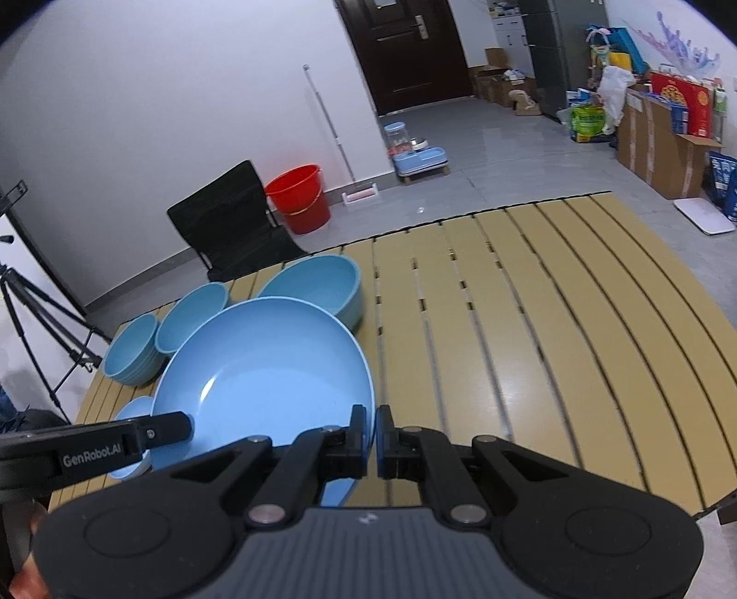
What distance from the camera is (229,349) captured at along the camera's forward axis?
0.189 metres

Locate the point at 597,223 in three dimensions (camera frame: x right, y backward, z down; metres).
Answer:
(0.359, -0.435, -0.172)

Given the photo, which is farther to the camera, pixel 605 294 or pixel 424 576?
pixel 605 294

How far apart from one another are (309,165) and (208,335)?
180.8 centimetres

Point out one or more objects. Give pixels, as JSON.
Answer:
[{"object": "tripod", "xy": [32, 314]}]

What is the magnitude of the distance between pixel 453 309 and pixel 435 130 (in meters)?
2.658

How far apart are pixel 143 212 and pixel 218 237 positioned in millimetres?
1307

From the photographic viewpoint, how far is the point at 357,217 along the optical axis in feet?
5.640

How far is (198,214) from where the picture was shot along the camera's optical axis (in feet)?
3.451

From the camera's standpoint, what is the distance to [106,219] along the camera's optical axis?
182.1cm

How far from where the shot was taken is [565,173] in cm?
148.2

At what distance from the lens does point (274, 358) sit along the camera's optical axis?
0.186 m

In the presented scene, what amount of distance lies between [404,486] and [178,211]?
3.789ft

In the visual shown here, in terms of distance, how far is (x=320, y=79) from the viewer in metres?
1.374

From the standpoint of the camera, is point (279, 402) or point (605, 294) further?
point (605, 294)

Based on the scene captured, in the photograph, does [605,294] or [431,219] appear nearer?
[605,294]

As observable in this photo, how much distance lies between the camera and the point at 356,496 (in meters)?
0.293

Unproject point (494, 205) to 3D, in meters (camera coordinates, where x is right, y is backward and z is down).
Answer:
(0.574, -1.437, -0.588)
